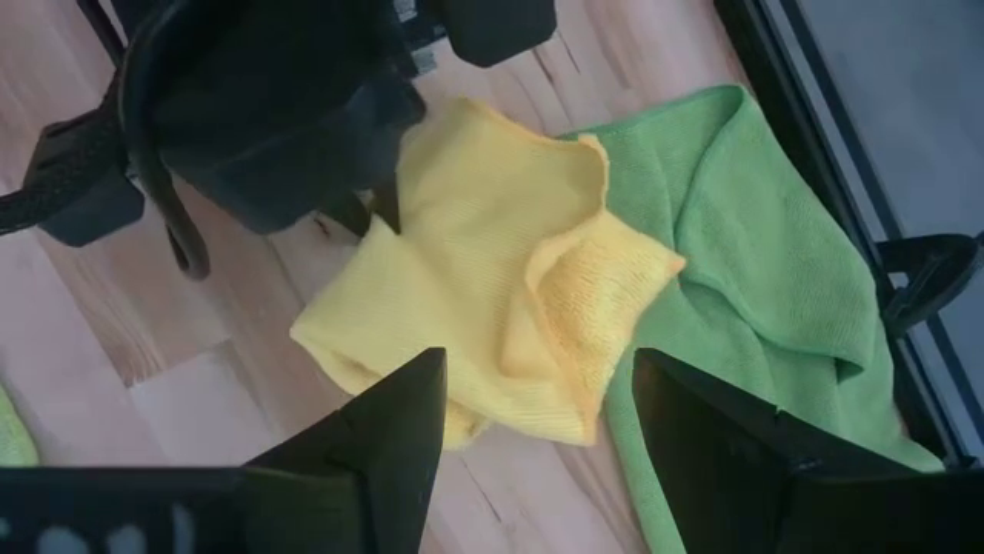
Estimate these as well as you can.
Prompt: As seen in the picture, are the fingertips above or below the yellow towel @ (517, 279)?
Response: Below

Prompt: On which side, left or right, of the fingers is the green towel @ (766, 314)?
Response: Right

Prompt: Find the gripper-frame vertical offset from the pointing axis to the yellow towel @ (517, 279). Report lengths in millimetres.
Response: 23 mm down

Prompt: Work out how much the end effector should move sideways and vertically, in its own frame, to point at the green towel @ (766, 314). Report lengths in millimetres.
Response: 160 mm right / 74 mm down

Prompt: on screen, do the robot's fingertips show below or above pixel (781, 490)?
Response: Above

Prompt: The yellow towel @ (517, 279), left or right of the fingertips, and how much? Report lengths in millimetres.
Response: 1 mm left

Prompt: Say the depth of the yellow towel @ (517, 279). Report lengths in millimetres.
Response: 226 mm

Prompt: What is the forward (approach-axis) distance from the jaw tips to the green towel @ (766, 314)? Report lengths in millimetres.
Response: 190 mm

